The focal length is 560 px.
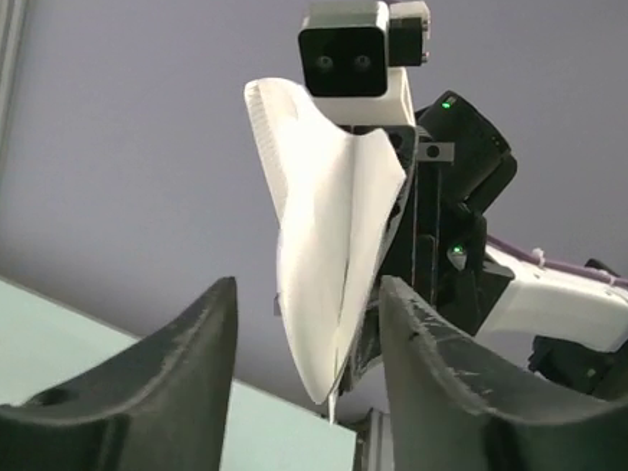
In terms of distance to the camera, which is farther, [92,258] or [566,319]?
[92,258]

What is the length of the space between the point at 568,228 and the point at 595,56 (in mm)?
236

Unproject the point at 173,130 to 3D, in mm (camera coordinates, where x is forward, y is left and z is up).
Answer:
(839, 210, 158)

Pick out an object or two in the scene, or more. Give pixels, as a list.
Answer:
- filter [317, 247]

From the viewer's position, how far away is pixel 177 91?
0.816 m

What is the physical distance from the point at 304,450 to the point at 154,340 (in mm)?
788

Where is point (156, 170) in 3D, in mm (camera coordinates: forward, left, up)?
(867, 244, 100)

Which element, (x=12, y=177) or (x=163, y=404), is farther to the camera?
(x=12, y=177)

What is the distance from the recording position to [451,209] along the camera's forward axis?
0.347 m

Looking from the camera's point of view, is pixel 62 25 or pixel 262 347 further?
pixel 262 347

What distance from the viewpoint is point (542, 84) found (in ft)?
2.406

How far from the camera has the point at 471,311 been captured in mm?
368

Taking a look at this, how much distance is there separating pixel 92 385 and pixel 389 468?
2.829 ft

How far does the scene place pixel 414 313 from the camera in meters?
0.117

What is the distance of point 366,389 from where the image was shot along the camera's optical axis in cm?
95.5

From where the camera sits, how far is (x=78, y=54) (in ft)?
2.680

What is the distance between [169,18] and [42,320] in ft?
1.604

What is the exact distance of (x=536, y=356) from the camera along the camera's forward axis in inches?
22.04
